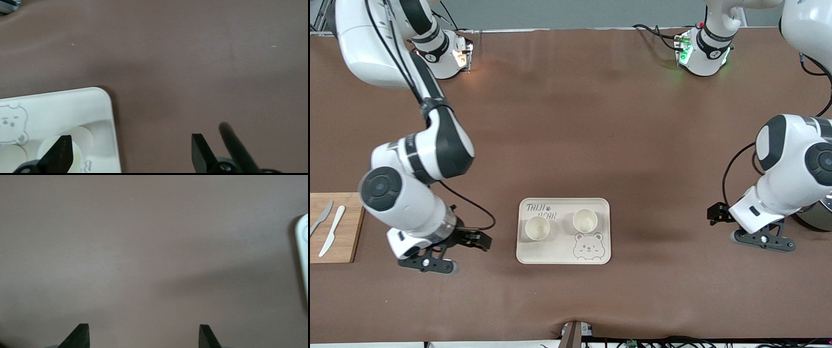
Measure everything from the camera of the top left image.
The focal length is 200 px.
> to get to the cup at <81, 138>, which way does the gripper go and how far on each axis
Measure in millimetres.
112 mm left, then 114 mm down, then 223 mm forward.
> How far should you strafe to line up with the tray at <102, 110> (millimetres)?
70 mm left.
